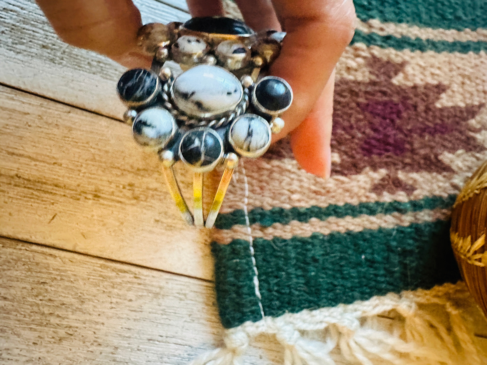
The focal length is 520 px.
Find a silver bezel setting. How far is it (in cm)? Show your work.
Location: (213, 163)
Edge pixels: (201, 127), (203, 172)
Size in the image = sqrt((203 - 201)**2 + (172 - 127)**2) = 45 px
Actual size ~ 1.1 cm
Depth = focal length * actual size / size in the image = 520 * 1.1 / 45 = 12.7 cm
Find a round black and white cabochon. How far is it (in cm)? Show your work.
Location: (201, 149)
Edge pixels: (180, 143), (222, 155)
Size in the image = sqrt((222 - 180)**2 + (155 - 143)**2) = 44 px
Actual size ~ 1.1 cm
Depth = focal length * actual size / size in the image = 520 * 1.1 / 44 = 13.0 cm
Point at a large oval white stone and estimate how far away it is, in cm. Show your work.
Location: (206, 91)
Edge pixels: (171, 93), (243, 89)
Size in the image = sqrt((243 - 171)**2 + (93 - 89)**2) = 72 px
Actual size ~ 1.8 cm
Depth = focal length * actual size / size in the image = 520 * 1.8 / 72 = 13.0 cm
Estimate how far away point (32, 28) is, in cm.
17.9
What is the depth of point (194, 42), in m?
0.137
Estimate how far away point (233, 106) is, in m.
0.132
